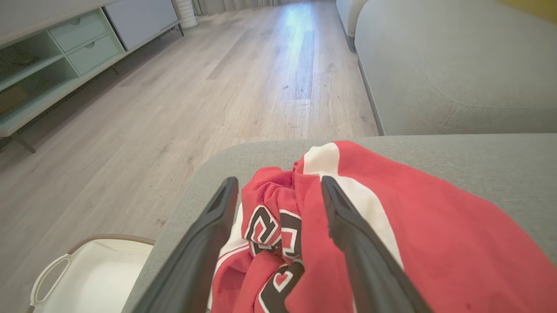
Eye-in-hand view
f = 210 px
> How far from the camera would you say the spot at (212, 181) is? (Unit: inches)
12.6 in.
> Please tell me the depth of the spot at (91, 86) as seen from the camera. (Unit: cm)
165.4 cm.
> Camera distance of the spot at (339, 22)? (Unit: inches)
77.7 in.
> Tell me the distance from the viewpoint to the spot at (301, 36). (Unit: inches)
71.2 in.
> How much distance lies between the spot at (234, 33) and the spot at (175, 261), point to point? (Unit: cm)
255.0 cm.
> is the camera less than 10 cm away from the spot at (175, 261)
Yep.
